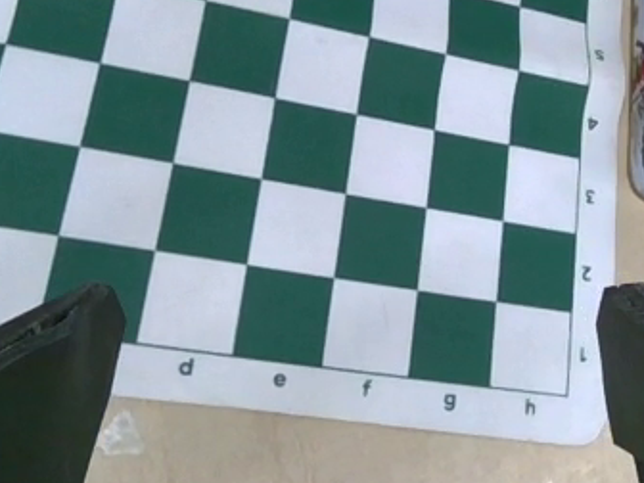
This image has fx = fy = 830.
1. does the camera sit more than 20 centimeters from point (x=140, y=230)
yes
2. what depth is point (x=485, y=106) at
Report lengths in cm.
38.0 centimeters
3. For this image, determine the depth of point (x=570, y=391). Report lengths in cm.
36.6 centimeters
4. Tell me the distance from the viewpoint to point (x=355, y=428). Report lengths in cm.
34.7 centimeters
